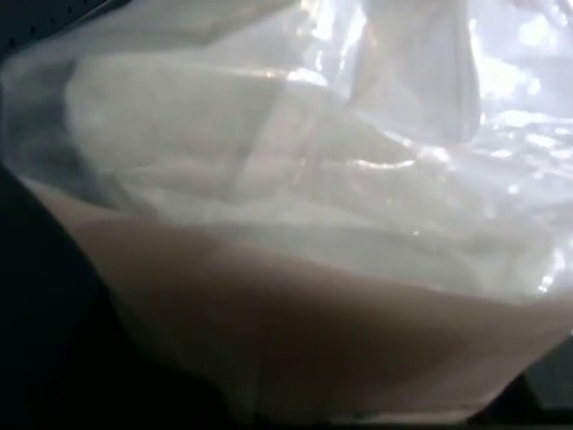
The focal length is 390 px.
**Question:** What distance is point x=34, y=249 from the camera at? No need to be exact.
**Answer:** 25 cm.

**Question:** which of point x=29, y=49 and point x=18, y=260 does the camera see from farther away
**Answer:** Point x=29, y=49.

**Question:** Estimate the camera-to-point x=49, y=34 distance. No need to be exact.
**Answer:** 33 cm.

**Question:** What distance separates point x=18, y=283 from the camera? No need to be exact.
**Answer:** 23 cm.

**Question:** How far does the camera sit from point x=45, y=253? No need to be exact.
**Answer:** 25 cm.

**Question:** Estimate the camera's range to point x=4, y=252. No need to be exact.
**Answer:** 25 cm.

